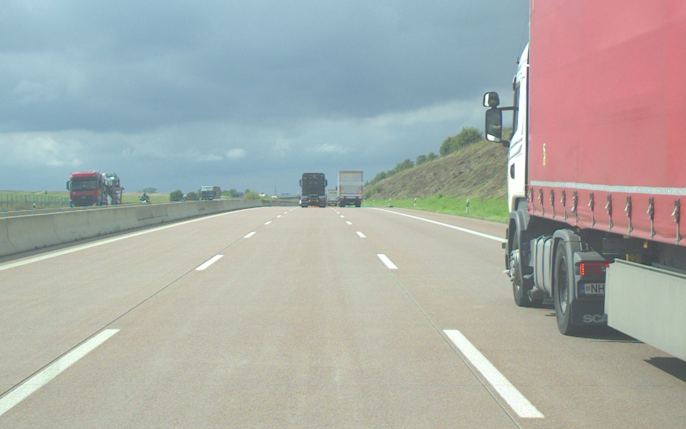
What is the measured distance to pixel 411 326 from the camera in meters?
16.4

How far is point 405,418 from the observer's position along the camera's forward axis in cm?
998

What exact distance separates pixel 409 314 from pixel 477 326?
1.55 m

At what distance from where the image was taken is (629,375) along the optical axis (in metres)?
12.3

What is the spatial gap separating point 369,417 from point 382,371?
8.12 feet

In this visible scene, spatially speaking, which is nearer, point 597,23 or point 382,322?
point 597,23

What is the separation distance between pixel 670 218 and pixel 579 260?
4.63 meters

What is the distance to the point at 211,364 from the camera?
507 inches

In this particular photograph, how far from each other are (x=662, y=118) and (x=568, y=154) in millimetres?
4023

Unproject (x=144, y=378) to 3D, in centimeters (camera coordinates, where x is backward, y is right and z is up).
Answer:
(-1196, -156, -127)

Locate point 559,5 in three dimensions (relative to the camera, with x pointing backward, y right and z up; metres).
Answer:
(-16.34, 2.31, 2.23)

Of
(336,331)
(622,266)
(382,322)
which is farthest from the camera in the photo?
(382,322)

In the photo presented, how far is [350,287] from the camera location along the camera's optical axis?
22.5 m

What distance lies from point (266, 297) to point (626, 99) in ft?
27.7

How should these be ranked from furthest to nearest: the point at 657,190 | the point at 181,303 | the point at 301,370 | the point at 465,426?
1. the point at 181,303
2. the point at 301,370
3. the point at 657,190
4. the point at 465,426

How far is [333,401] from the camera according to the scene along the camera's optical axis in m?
10.8

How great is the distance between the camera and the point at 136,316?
17428 millimetres

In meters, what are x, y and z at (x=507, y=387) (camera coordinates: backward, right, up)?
(-11.53, 1.24, -1.30)

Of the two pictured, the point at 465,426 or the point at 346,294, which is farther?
the point at 346,294

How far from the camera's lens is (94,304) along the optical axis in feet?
62.8

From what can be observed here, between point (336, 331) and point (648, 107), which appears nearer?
point (648, 107)

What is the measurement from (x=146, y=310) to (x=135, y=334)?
2881 mm

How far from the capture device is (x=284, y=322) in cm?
1683
